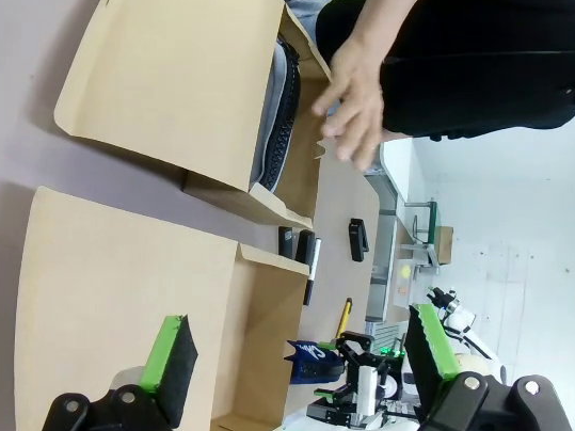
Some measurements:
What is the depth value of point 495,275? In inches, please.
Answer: 131.5 inches
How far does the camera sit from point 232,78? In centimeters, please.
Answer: 36.0 centimeters
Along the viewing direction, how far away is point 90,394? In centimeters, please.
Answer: 24.0 centimeters
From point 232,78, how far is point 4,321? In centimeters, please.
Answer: 29.8 centimeters
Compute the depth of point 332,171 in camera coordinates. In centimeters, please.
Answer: 83.9 centimeters
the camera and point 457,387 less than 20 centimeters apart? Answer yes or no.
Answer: Yes
